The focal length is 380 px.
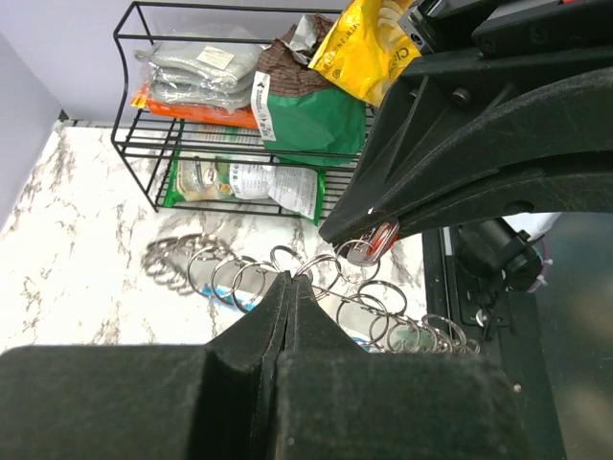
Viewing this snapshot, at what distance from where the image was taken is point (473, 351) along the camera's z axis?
0.527 m

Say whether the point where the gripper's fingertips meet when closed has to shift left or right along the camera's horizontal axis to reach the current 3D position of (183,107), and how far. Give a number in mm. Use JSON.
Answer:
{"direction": "left", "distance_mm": 173}

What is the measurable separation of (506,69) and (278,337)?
0.325ft

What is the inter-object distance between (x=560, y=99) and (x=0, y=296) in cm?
74.3

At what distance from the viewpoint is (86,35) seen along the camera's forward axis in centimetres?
61.2

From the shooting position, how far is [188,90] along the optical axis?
50.9 cm

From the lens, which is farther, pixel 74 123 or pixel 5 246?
pixel 74 123

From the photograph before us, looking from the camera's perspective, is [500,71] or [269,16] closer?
[500,71]

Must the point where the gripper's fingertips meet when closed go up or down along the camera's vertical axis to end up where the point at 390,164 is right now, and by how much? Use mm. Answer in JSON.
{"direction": "up", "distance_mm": 47}

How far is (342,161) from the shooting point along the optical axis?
0.502 metres

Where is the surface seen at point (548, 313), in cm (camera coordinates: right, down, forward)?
(35.6, 11.8, 55.2)

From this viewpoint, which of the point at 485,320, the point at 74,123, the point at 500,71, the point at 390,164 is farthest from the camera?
the point at 74,123

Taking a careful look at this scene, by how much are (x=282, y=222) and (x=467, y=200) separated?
51.1cm

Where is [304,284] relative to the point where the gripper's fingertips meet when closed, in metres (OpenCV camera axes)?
(0.005, -0.002, -0.019)

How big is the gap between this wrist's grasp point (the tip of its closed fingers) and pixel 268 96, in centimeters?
31.7

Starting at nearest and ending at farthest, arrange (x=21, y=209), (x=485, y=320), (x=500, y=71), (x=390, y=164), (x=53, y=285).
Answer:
(x=500, y=71), (x=390, y=164), (x=485, y=320), (x=53, y=285), (x=21, y=209)

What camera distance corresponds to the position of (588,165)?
10.1cm

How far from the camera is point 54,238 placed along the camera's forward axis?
2.050 feet

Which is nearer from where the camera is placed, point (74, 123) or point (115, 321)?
point (115, 321)

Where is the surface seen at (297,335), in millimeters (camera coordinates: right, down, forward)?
(-3, 23, 85)

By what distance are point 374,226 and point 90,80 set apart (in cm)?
75.3

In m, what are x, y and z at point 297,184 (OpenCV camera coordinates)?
(-0.017, -0.074, 0.560)

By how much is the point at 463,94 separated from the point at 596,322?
22.88 inches

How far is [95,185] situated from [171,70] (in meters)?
0.294

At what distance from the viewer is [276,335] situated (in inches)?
3.38

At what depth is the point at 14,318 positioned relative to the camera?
0.563m

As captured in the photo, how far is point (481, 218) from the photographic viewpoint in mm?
136
